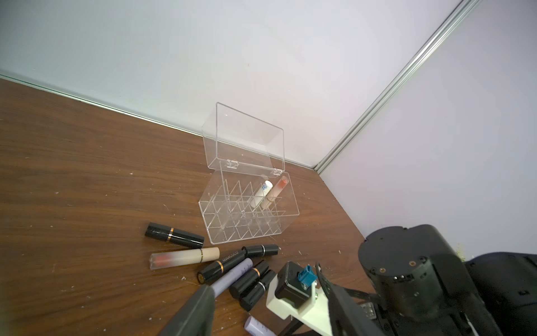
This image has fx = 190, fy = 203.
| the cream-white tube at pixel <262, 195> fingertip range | 333 mm |
